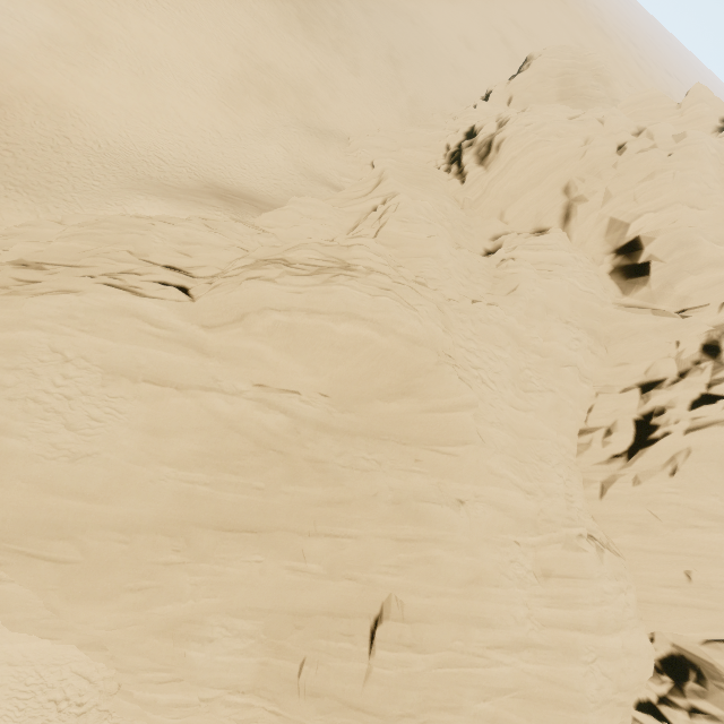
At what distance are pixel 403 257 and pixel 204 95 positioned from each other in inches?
998

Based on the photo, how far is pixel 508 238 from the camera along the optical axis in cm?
2211

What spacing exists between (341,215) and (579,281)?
14.1m

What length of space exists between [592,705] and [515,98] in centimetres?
5156

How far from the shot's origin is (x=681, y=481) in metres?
15.9

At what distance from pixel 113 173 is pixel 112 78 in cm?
820

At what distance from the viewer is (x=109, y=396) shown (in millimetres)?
11602

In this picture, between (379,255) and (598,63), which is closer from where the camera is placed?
(379,255)

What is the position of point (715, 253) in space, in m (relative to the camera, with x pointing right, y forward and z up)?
(17.53, 17.95, 5.36)

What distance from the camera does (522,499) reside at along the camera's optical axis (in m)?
14.6

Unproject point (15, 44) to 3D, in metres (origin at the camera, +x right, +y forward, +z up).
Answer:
(-22.51, 23.50, 20.60)

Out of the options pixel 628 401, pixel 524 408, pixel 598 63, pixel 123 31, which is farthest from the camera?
pixel 598 63

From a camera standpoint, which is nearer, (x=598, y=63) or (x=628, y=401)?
(x=628, y=401)

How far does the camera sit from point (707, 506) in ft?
51.2

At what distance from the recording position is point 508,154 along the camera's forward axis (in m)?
23.3

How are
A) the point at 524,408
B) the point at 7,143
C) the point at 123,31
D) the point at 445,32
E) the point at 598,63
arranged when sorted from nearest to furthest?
1. the point at 524,408
2. the point at 7,143
3. the point at 123,31
4. the point at 598,63
5. the point at 445,32

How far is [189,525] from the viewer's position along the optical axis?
496 inches

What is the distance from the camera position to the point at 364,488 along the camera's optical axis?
43.0 feet

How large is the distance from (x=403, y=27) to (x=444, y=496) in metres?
79.3

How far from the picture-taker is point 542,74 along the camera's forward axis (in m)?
41.6

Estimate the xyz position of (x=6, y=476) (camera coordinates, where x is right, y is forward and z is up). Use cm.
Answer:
(-998, 1016, -322)

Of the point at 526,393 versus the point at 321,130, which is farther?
the point at 321,130

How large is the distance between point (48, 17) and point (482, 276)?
34099 millimetres
